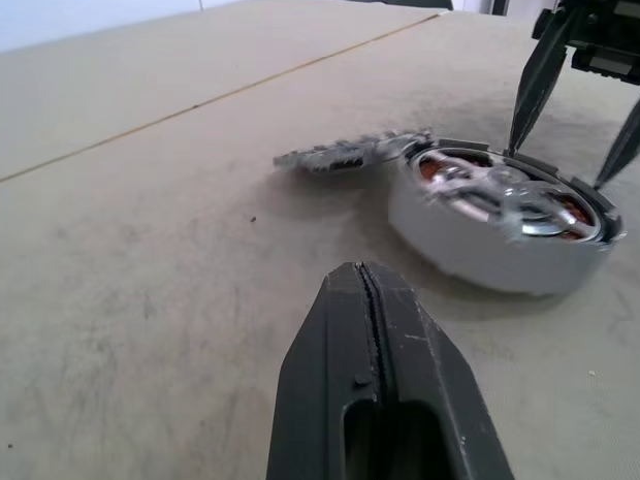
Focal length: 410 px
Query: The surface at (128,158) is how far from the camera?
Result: The depth is 0.242 metres.
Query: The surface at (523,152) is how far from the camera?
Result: The depth is 0.225 metres.
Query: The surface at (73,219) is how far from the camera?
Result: The depth is 0.194 metres.
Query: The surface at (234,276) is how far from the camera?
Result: The depth is 0.161 metres.
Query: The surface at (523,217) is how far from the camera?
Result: The depth is 0.144 metres.
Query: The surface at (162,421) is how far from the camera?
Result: The depth is 0.115 metres.
